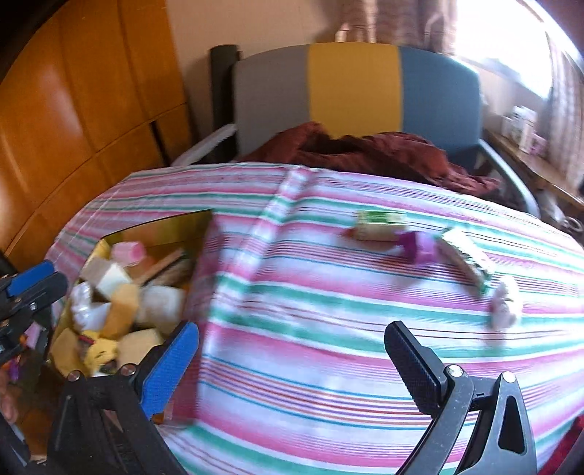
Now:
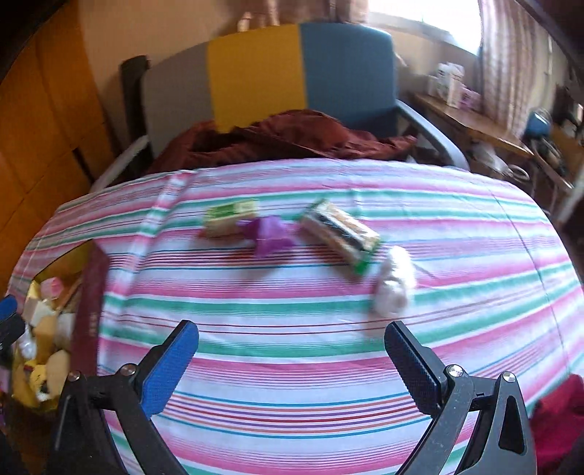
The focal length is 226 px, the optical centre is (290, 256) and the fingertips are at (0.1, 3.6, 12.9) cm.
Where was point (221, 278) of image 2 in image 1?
[376, 280]
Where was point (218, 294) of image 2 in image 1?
[375, 295]
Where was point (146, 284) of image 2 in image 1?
[283, 272]
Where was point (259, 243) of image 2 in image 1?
[416, 255]
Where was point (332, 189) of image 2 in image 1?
[451, 217]
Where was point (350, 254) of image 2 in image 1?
[477, 278]
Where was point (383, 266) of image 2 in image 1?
[499, 291]
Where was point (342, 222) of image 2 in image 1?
[469, 249]
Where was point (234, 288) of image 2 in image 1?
[389, 291]
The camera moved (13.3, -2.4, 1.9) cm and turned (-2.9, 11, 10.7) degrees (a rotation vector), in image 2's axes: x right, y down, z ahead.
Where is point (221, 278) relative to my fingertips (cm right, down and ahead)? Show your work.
Same point in image 1: (376, 280)
Lens distortion: too large to triangulate
Estimated depth ≈ 25.2 cm
Right of the camera ≈ -8.1 cm
Down from the camera ≈ 2.6 cm
From the fingertips = (right, down, depth) - fingertips = (-8.1, 2.6, 25.2) - (0.1, 3.6, 12.9) = (-8.2, -1.0, 12.3) cm
Between the fingers? no
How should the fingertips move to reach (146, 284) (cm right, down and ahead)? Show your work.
Same point in image 1: (283, 272)
Lens distortion: too large to triangulate
Estimated depth ≈ 25.3 cm
Right of the camera ≈ -19.0 cm
Down from the camera ≈ 3.7 cm
From the fingertips = (right, down, depth) - fingertips = (-19.0, 3.7, 25.3) - (0.1, 3.6, 12.9) = (-19.1, 0.1, 12.4) cm
Between the fingers? no
